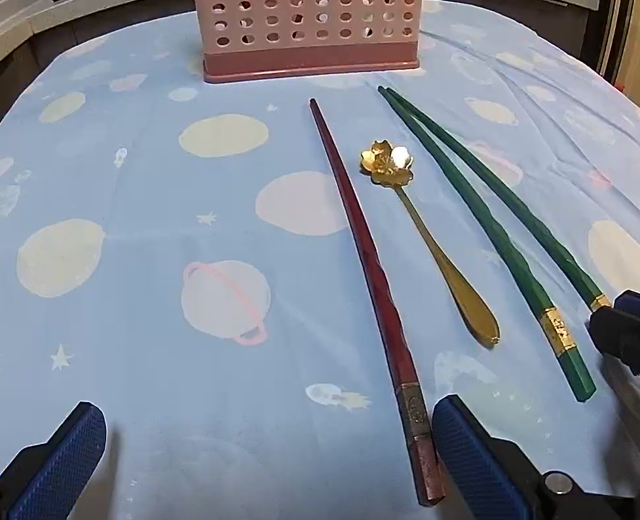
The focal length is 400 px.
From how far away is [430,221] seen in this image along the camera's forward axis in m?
0.183

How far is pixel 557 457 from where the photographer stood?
0.110m

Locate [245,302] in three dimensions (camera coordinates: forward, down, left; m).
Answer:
(0.150, 0.016, 0.028)

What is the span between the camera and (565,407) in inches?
4.80

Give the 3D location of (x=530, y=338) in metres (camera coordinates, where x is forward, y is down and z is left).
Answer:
(0.141, 0.029, -0.084)

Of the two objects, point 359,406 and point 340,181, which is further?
point 340,181

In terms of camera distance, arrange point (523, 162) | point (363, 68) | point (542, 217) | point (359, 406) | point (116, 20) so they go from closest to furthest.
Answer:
point (359, 406), point (542, 217), point (523, 162), point (363, 68), point (116, 20)

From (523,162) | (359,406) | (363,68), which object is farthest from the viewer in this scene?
(363,68)

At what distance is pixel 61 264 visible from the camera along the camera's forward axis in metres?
0.161

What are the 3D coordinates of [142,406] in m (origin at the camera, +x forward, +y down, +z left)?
(0.120, 0.050, 0.059)

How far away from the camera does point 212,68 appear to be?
0.932 feet

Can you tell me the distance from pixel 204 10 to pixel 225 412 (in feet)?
0.891

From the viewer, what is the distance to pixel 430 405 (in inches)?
4.90

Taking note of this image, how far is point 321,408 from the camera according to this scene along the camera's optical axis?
124 millimetres

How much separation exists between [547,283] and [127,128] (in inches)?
10.49

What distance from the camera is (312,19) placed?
0.268 m

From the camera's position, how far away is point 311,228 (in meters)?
0.178

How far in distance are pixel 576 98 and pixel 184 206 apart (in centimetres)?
36.5

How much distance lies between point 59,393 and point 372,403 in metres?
0.113

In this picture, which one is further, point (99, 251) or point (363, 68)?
point (363, 68)

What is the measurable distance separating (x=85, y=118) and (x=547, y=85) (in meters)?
0.411

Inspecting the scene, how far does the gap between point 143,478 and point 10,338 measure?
0.091 metres

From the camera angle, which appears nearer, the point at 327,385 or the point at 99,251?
the point at 327,385
